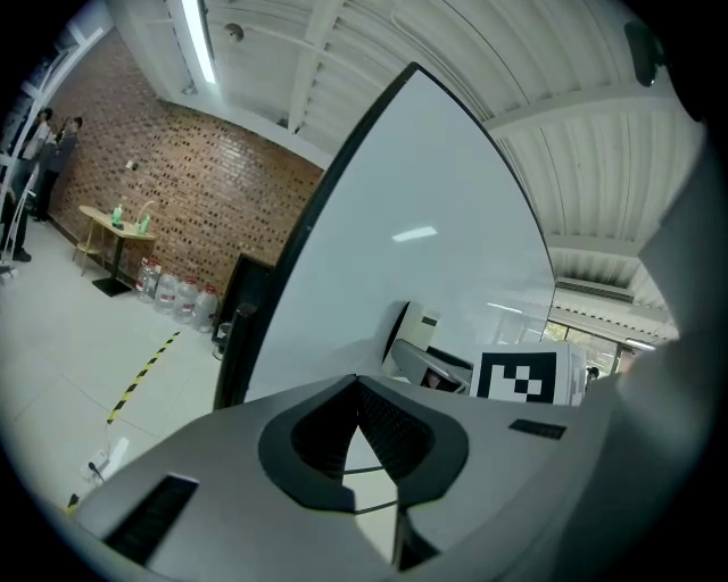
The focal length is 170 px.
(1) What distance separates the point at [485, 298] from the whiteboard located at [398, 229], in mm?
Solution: 287
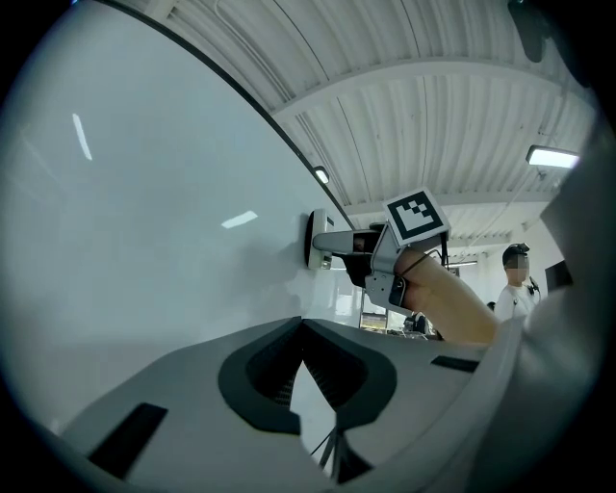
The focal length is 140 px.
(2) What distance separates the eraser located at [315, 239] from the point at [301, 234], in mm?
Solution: 45
